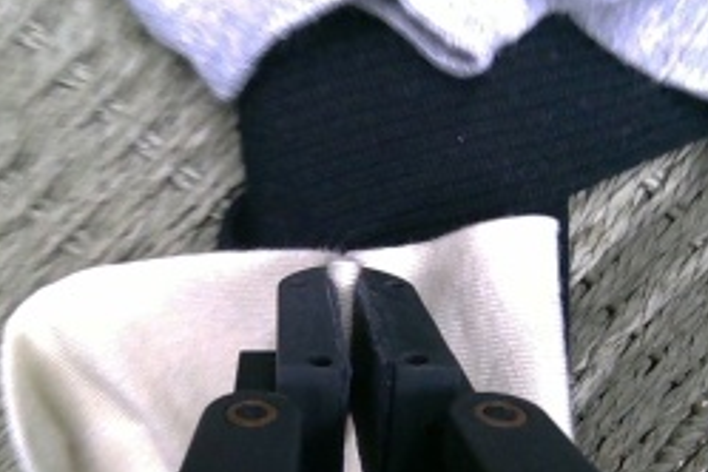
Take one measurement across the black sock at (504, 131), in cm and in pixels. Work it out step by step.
True size ≈ 10.1 cm
Edge pixels: (239, 125), (706, 136)
Size in pixels = √((706 − 239)² + (136 − 125)²) = 467 px
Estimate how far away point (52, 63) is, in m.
0.123
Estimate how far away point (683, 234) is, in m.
0.142
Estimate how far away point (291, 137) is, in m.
0.118
